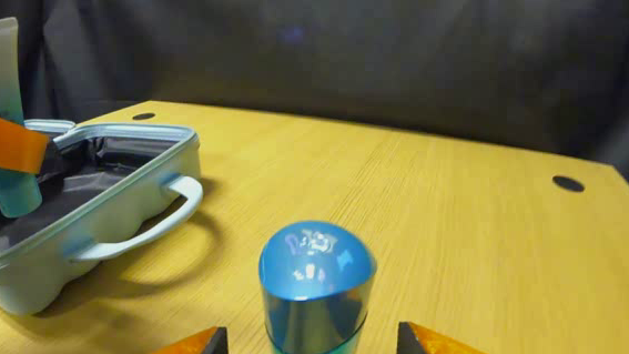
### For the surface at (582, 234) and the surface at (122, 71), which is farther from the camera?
The surface at (122, 71)

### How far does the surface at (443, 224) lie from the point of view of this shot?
38.7 centimeters

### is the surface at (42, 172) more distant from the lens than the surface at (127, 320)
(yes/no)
Yes

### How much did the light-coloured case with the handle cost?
I can't tell from a photo.

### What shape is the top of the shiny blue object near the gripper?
Rounded, like a dome.

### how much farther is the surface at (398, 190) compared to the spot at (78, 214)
19.7 centimeters

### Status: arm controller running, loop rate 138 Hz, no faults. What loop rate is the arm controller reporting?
138 Hz.

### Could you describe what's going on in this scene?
A shiny blue, round-topped object stands on a yellowish wood-look table, with orange and black gripper tips on either side of it at the bottom of the view. To the left is an open, pale case with a dark lining and a handle, next to a partly visible pale teal item with an orange piece in front. A dark backdrop hangs behind the table.

